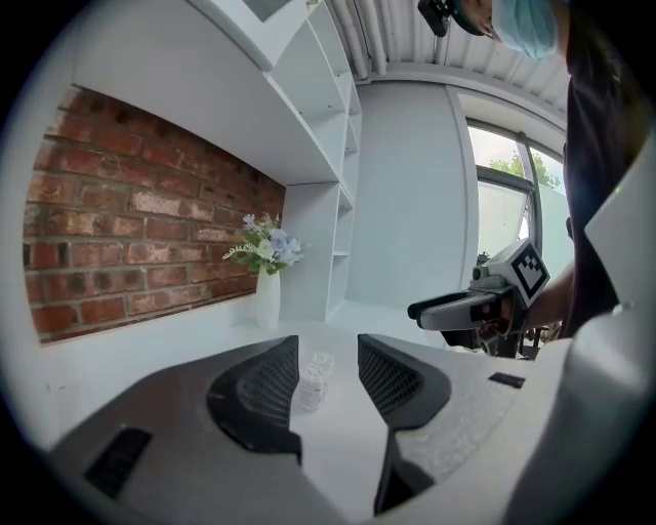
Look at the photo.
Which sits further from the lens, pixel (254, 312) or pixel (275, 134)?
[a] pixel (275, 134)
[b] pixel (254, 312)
[b]
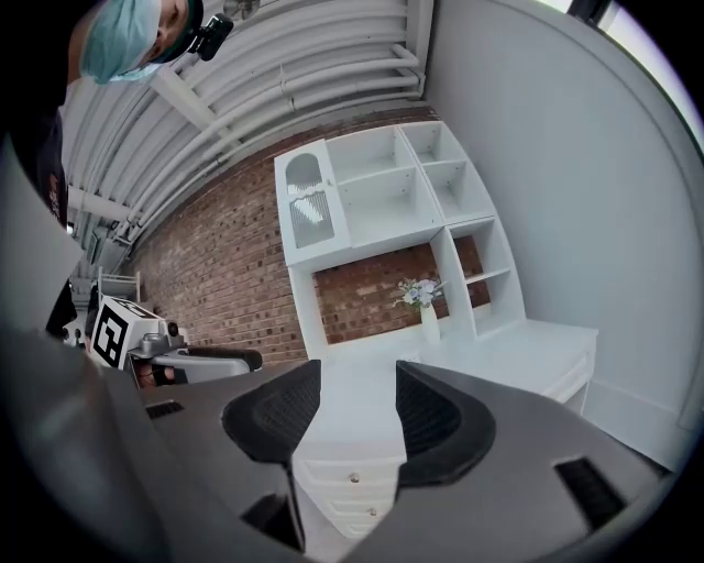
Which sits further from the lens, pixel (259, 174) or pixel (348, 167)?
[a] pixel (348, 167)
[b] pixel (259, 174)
[b]
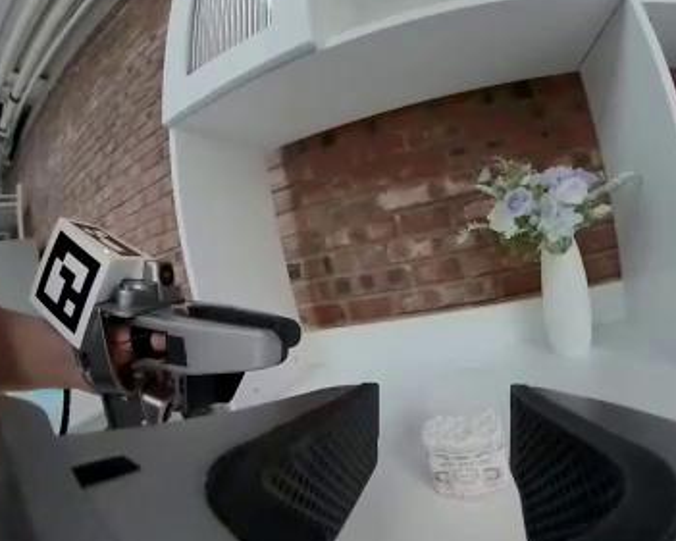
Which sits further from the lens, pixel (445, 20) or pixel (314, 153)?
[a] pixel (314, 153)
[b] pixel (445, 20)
[a]
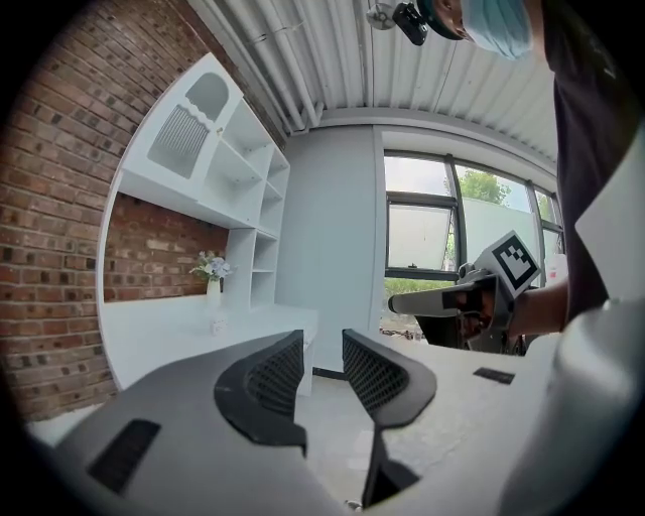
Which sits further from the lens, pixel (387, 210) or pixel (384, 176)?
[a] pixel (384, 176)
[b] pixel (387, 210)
[b]
